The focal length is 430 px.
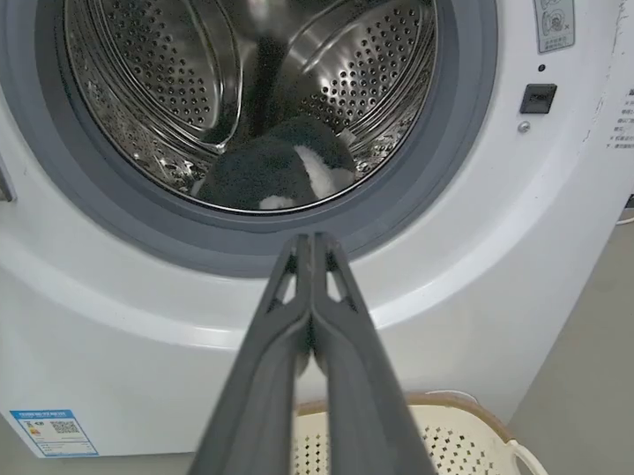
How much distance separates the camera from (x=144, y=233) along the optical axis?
0.36 m

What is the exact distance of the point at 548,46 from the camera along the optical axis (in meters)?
0.29

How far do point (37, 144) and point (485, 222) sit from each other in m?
0.36

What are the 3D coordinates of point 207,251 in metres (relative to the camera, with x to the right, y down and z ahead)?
(-0.098, 0.012, 0.381)

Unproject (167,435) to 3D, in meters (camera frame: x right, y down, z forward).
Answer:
(-0.181, 0.239, 0.525)

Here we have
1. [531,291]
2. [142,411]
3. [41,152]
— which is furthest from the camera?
[142,411]

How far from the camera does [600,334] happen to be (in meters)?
0.75

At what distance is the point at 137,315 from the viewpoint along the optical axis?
0.41m

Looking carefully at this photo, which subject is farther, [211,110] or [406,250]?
[211,110]

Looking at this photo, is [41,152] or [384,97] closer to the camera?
[41,152]

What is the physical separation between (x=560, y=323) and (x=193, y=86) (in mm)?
569

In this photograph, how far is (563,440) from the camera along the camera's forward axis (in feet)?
1.98

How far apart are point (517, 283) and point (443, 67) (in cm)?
20.9

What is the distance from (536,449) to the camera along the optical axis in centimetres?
59.3

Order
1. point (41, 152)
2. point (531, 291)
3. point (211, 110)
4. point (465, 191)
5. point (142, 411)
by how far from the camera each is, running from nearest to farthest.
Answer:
point (41, 152) < point (465, 191) < point (531, 291) < point (142, 411) < point (211, 110)

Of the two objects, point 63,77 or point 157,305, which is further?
point 157,305

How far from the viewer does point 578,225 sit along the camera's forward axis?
1.178 feet

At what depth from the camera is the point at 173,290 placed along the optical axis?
0.40 meters

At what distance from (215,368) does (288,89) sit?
44.6 centimetres

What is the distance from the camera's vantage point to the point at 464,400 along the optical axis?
0.48 meters

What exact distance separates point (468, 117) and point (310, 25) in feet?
1.34

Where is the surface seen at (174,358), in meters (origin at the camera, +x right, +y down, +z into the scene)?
(-0.143, 0.120, 0.433)

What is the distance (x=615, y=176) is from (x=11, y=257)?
494 mm
